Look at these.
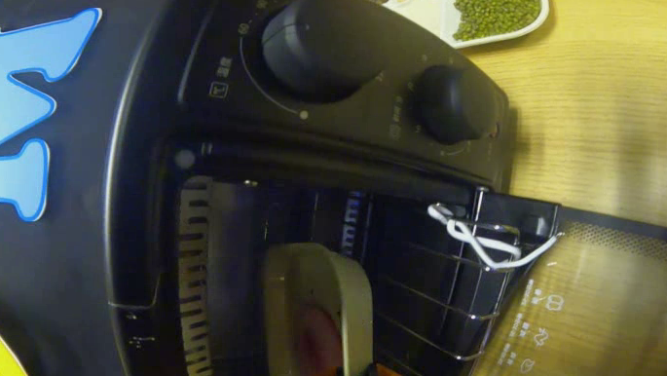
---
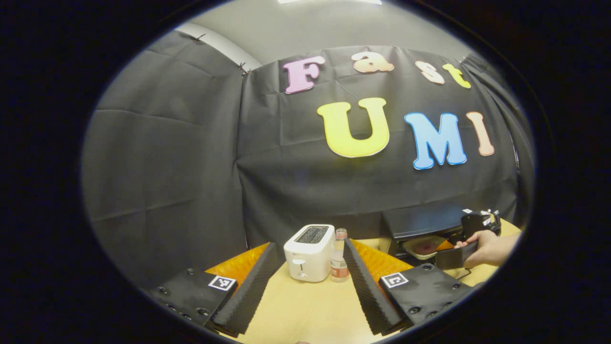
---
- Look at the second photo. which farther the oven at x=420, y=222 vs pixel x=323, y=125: pixel x=323, y=125
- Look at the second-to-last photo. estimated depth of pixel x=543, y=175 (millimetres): 156
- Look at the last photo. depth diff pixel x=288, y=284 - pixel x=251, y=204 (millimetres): -385
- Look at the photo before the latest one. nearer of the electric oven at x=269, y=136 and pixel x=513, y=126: electric oven at x=269, y=136
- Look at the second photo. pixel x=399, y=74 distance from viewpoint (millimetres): 582
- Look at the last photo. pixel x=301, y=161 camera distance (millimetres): 750
